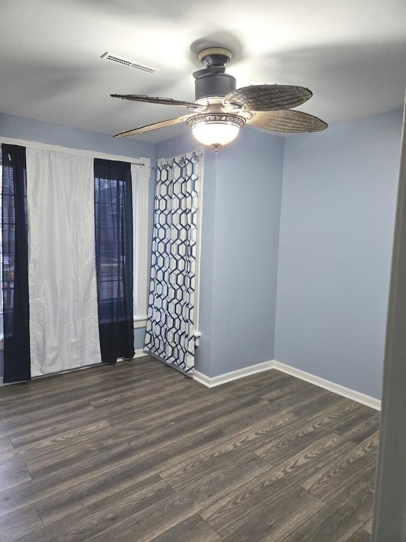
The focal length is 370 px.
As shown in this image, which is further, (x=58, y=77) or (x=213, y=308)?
(x=213, y=308)

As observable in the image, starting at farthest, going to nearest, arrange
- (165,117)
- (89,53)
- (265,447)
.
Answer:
1. (165,117)
2. (265,447)
3. (89,53)

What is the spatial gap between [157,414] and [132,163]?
2.58 metres

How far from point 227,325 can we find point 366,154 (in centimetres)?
198

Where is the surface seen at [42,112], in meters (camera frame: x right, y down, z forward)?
(-1.39, -1.37, 3.16)

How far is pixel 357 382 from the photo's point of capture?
3275mm

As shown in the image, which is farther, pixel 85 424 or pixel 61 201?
pixel 61 201

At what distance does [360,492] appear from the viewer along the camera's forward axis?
211 cm

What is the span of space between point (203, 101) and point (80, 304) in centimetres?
255

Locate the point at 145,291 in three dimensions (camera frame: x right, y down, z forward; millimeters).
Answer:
(-676, 246, 4301)

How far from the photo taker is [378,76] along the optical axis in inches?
88.8

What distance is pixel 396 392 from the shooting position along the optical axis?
0.32 m

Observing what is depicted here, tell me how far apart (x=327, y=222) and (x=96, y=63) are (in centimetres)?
236

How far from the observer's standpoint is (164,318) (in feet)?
13.2

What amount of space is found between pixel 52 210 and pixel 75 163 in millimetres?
524

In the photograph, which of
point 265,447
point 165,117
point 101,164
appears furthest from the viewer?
point 101,164

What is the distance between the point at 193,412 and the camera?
9.89 ft

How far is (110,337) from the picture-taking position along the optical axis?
13.2 ft

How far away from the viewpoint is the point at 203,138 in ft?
6.65

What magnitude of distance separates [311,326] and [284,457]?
4.87ft

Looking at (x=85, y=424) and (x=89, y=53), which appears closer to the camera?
(x=89, y=53)

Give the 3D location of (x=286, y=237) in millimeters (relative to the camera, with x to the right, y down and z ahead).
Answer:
(882, -349, 3865)

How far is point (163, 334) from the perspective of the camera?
4047 mm
